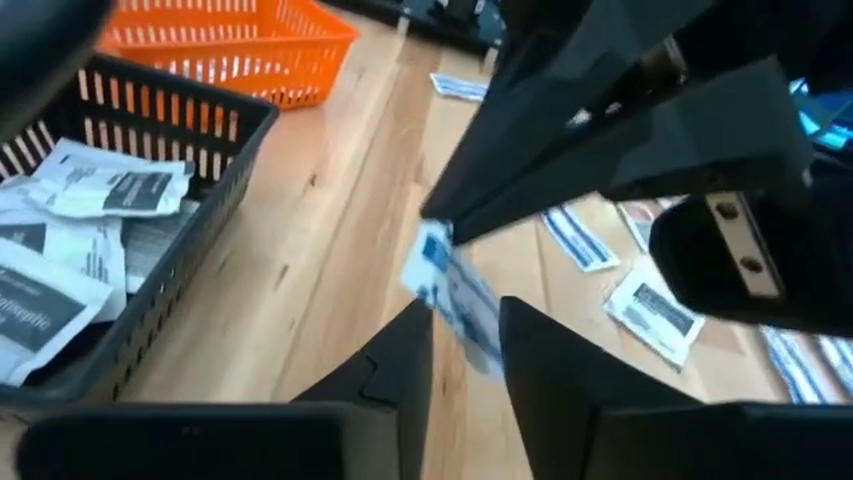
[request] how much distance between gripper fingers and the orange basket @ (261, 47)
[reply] ~225 millimetres
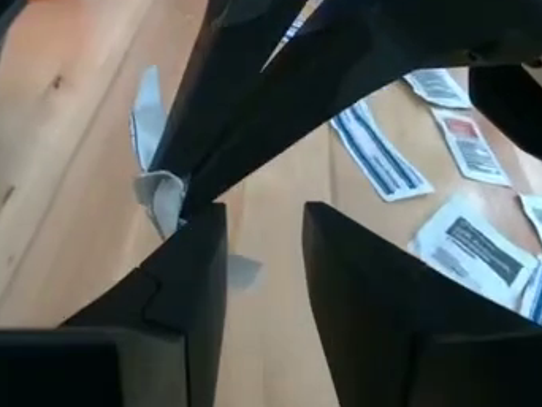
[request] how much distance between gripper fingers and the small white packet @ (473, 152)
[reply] ~257 millimetres
